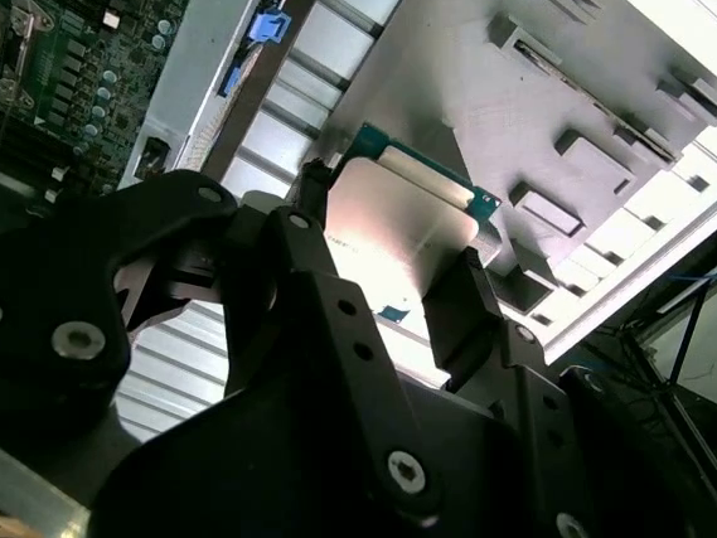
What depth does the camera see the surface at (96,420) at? 6.6 cm.
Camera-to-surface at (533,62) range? 30.6 cm.
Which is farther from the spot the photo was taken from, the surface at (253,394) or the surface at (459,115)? The surface at (459,115).
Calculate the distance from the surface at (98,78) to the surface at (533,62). 27.0 cm.
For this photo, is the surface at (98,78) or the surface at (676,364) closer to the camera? The surface at (98,78).
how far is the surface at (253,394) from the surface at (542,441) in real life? 4.9 cm.
